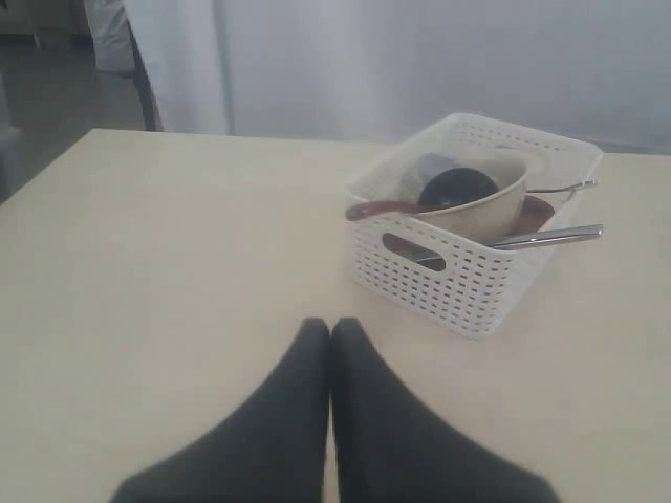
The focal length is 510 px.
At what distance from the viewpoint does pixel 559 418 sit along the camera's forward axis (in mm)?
339

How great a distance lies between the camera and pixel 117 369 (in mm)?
366

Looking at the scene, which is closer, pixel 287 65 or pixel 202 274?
pixel 202 274

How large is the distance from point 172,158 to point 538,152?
1.409 feet

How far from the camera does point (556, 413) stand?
34.2 centimetres

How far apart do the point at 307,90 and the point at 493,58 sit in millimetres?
314

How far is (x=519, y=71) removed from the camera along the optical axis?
2.787ft

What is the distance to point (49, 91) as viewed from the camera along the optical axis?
111.62 inches

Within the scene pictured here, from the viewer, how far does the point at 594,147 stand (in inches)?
18.53

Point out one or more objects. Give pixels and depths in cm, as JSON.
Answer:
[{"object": "basket", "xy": [450, 282], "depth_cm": 37.8}]

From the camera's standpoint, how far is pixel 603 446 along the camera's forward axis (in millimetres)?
322

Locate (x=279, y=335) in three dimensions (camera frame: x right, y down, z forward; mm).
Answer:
(-42, 82, 396)

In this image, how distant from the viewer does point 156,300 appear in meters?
0.428

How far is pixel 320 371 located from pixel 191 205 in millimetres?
493

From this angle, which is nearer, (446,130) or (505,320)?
(505,320)

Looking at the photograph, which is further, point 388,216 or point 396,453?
point 388,216

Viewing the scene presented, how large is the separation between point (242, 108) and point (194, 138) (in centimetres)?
25.5

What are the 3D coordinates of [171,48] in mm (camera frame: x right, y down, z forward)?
(-272, -301, 872)
